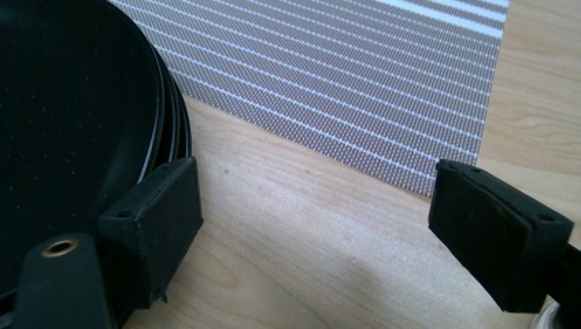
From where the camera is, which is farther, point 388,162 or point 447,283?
point 388,162

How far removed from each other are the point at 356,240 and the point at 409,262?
24 mm

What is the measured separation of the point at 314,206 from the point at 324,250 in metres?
0.021

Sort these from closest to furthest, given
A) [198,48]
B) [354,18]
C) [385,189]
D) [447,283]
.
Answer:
[447,283] → [385,189] → [198,48] → [354,18]

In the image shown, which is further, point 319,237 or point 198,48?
point 198,48

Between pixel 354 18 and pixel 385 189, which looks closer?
pixel 385 189

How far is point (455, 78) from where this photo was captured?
18.8 cm

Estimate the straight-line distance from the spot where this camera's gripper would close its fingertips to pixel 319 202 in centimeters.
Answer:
3.2

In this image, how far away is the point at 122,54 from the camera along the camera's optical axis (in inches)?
5.37

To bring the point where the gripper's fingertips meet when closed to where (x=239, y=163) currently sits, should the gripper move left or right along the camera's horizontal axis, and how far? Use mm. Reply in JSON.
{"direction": "left", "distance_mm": 34}

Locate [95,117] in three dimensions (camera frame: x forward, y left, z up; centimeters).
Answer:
(13.0, 8.6, 2.1)

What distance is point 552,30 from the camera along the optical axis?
220 mm

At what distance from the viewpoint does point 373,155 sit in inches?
6.13

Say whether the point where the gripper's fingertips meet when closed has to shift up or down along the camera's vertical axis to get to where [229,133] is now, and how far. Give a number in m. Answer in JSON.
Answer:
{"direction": "up", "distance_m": 0.023}

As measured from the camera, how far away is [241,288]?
121mm

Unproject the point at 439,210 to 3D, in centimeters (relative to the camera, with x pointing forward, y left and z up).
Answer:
(8.8, -4.4, -1.4)

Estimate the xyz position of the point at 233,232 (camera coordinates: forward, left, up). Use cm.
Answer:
(13.3, 2.5, -3.0)

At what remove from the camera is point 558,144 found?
16.4 cm

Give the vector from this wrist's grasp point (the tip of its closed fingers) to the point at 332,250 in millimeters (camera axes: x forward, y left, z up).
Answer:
(17, -10, -31)

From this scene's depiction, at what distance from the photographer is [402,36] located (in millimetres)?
208

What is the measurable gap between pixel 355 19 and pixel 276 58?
72 mm

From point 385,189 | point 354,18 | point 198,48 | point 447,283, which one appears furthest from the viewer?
point 354,18

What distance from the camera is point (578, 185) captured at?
151mm

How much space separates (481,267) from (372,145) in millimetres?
94

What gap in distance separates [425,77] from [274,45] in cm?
9.9

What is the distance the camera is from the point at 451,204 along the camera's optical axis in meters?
0.083

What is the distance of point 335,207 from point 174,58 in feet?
0.452
